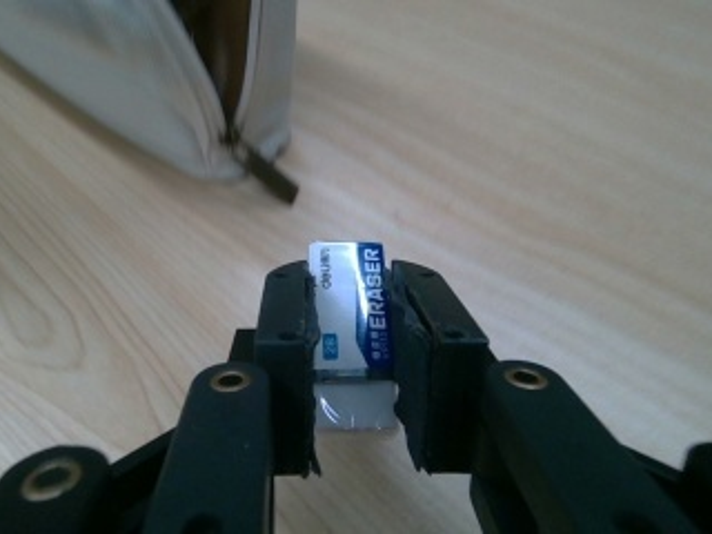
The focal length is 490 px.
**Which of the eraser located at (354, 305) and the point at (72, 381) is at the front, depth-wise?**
It's the eraser located at (354, 305).

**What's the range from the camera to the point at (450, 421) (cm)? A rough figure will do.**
Looks like 7 cm.

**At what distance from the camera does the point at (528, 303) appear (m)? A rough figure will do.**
Around 0.15 m.

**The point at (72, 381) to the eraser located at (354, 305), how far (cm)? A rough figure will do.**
9 cm

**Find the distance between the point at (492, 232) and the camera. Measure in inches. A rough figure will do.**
About 7 in from the camera.

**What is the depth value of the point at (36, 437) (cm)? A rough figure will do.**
Approximately 12 cm.

